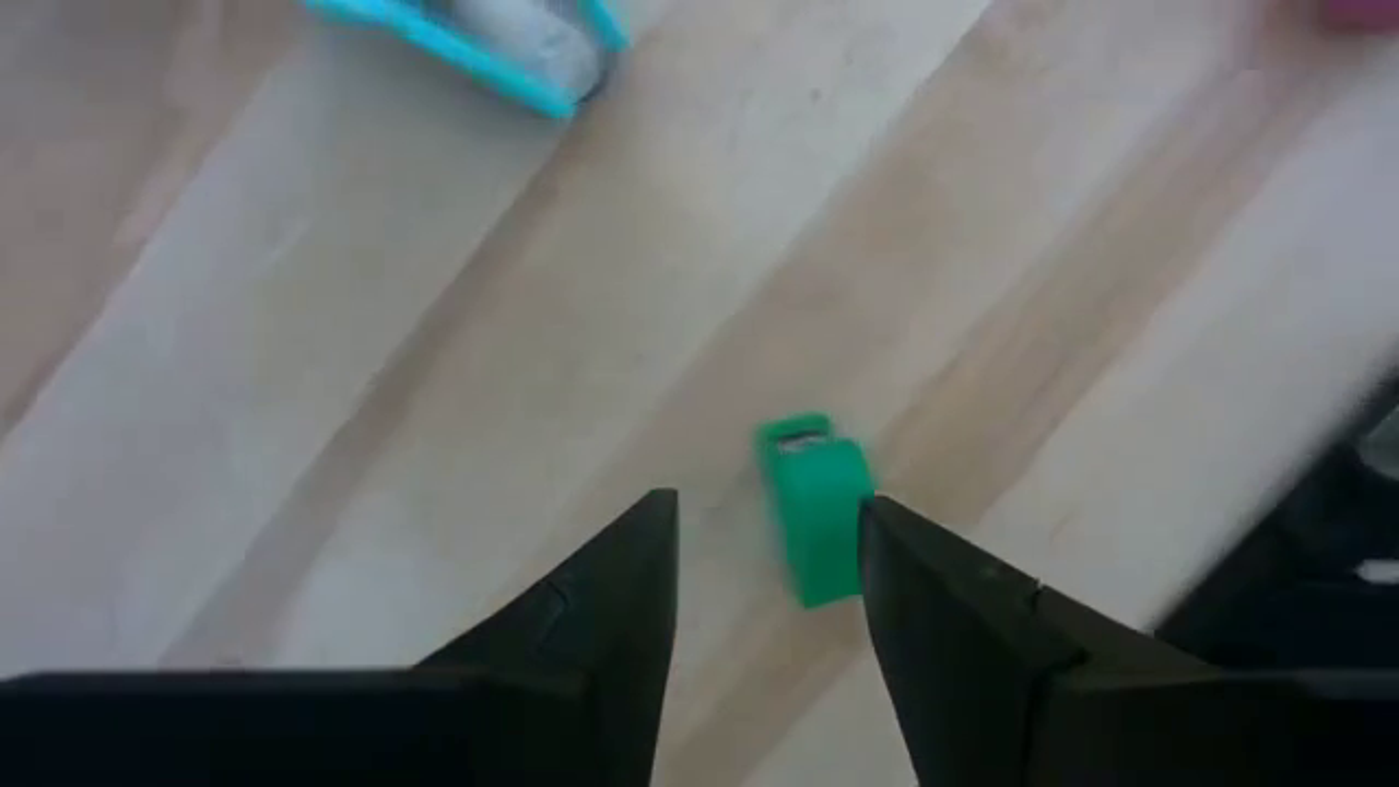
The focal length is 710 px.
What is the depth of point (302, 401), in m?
0.134
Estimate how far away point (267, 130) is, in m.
0.120
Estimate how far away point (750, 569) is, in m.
0.159
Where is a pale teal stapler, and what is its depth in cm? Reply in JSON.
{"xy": [492, 40], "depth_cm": 11.6}
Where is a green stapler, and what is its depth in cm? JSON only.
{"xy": [814, 510], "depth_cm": 13.4}
